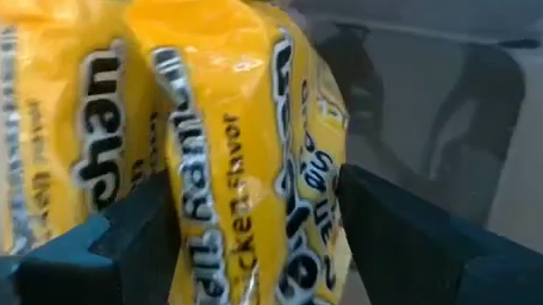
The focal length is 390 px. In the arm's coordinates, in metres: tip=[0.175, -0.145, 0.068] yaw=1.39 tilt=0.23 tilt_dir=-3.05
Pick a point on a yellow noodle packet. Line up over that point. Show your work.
Yellow noodle packet: pixel (233, 131)
Where the gripper would land: (260, 178)
Gap right in the picture ≈ -0.007 m
Gap up in the picture ≈ 0.019 m
Picture right, in the arm's axes = (cos(yaw), sin(yaw)) = (cos(1.39), sin(1.39)) = (0.180, 0.984)
Picture up, in the arm's axes = (-sin(yaw), cos(yaw)) = (-0.984, 0.180)
Move = gap right × picture right + gap up × picture up = -0.007 × (0.180, 0.984) + 0.019 × (-0.984, 0.180) = (-0.020, -0.003) m
New position = tip + move = (0.175, -0.145) + (-0.020, -0.003) = (0.155, -0.148) m
Distance to move = √((-0.020)² + (-0.003)²) = 0.02022 m
Lined up to begin with (within 0.02 m)? 0.02022 ≥ 0.02, so no
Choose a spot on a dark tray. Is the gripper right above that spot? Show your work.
Dark tray: pixel (436, 48)
Where the gripper would land: (260, 178)
Gap right in the picture ≈ 0.080 m
Gap up in the picture ≈ 0.038 m
Picture right, in the arm's axes = (cos(yaw), sin(yaw)) = (cos(1.39), sin(1.39)) = (0.180, 0.984)
Picture up, in the arm's axes = (-sin(yaw), cos(yaw)) = (-0.984, 0.180)
Move = gap right × picture right + gap up × picture up = 0.080 × (0.180, 0.984) + 0.038 × (-0.984, 0.180) = (-0.023, 0.086) m
New position = tip + move = (0.175, -0.145) + (-0.023, 0.086) = (0.152, -0.059) m
Distance to move = √((-0.023)² + 0.086²) = 0.089 m
Lined up (within 0.02 m)? 0.089 ≥ 0.02, so no
